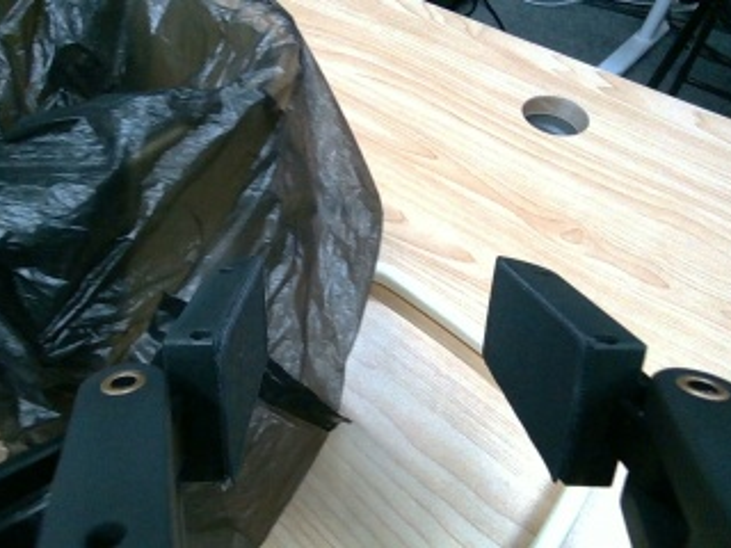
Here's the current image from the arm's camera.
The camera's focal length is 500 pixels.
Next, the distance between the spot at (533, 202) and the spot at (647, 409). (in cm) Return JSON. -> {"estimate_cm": 28.0}
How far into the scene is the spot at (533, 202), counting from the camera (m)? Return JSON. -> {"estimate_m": 0.334}
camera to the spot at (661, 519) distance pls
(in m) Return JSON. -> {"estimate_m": 0.068}
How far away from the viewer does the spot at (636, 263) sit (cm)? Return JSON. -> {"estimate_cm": 30.8}
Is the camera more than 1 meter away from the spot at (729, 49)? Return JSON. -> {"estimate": true}
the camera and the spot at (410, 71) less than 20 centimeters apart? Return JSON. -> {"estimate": false}
